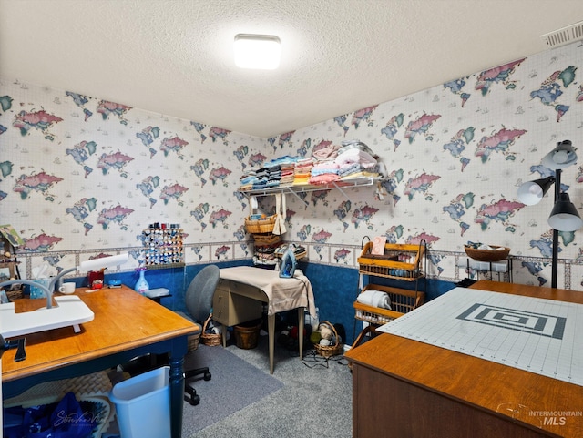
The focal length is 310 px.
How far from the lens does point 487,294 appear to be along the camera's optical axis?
1.68 metres

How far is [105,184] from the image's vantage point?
2.84 metres

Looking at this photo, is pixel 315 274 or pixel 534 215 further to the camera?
pixel 315 274

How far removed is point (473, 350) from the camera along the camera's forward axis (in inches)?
38.7

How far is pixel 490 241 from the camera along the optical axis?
225 centimetres

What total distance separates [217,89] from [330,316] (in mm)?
2411

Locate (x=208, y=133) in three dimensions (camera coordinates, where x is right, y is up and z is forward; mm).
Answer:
(-945, 971, 3533)

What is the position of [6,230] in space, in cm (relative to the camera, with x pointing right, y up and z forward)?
(-210, -9, 230)

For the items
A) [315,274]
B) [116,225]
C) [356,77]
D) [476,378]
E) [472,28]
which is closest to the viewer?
[476,378]

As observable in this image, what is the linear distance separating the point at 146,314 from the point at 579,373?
1.94 meters

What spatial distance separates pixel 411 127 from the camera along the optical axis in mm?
2680

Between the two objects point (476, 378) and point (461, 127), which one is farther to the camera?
point (461, 127)

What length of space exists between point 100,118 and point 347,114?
2.31m

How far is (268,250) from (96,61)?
7.75 feet

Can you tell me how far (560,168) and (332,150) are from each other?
169cm

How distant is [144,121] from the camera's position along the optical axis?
3.06 metres

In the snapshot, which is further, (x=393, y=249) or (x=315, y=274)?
(x=315, y=274)

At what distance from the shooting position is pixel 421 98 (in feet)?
8.59

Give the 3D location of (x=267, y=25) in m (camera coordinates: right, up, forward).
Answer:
(-0.13, 1.08, 1.74)

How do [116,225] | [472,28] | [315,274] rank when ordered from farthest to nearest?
1. [315,274]
2. [116,225]
3. [472,28]

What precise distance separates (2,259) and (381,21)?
2932 millimetres

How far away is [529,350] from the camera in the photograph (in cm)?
98

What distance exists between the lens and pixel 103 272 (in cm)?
271
